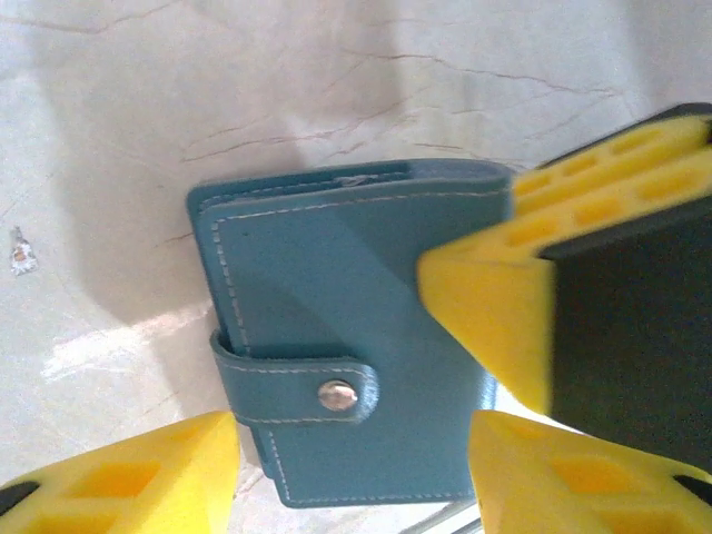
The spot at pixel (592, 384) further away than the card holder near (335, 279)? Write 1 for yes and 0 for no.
0
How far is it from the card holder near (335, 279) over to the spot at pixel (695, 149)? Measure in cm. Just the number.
8.0
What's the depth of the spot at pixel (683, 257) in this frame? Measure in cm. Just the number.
6.2
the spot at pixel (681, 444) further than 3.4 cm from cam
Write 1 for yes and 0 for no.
1
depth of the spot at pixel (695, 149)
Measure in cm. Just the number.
8.7
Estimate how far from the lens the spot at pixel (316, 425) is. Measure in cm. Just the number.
12.3
